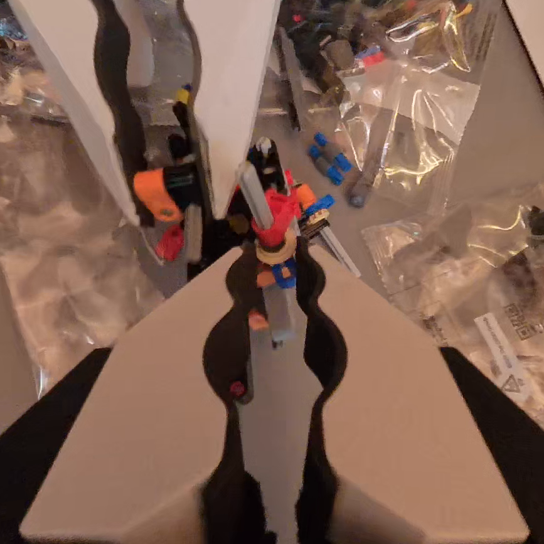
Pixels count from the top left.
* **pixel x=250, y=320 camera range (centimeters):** 16
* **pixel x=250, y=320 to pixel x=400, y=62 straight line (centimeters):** 17
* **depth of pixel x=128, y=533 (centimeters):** 6
